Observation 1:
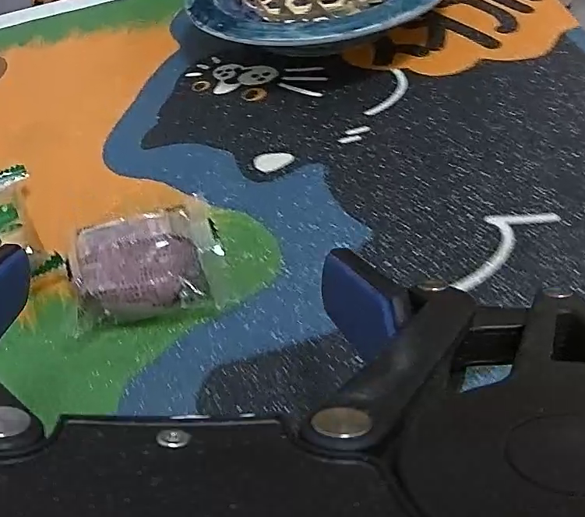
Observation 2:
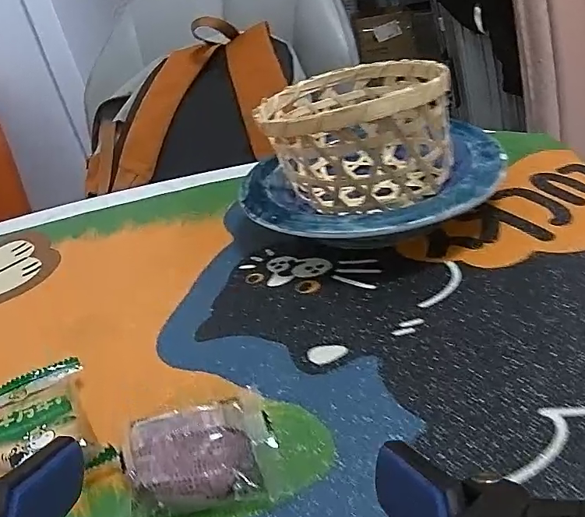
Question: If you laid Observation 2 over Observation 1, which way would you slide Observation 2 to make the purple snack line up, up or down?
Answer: up

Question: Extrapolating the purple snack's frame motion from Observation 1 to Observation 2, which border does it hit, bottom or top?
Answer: bottom

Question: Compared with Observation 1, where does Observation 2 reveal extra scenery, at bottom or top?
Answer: top

